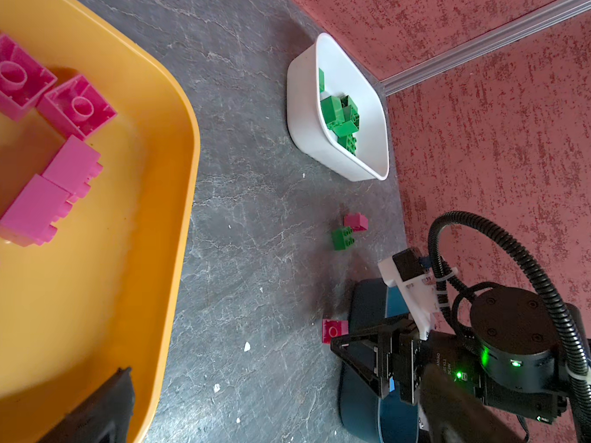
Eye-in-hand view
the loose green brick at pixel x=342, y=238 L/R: right
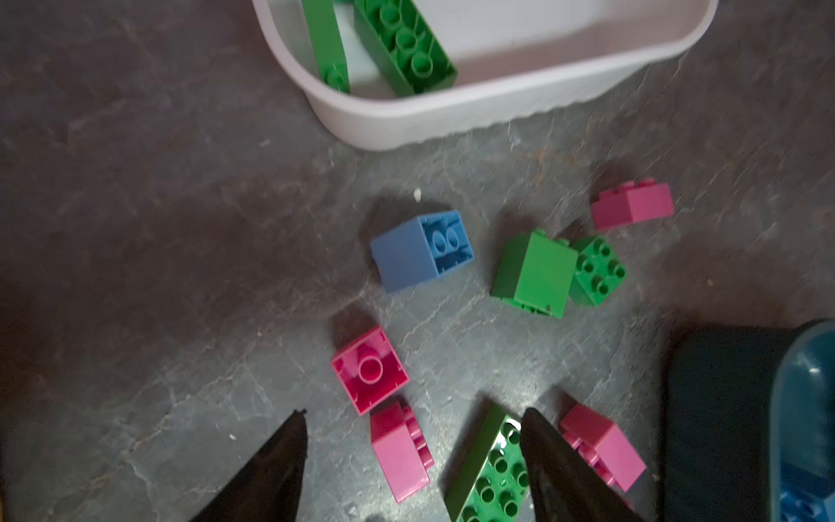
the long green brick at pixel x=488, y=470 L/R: right
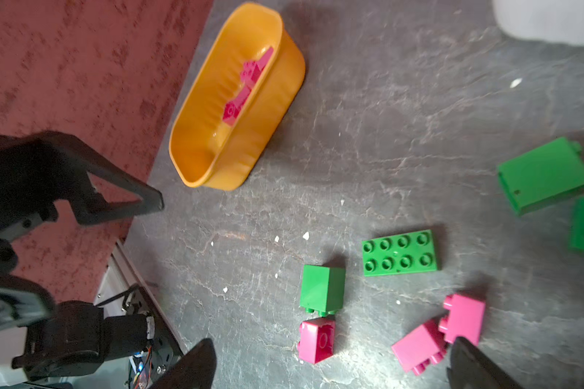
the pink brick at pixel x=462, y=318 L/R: right
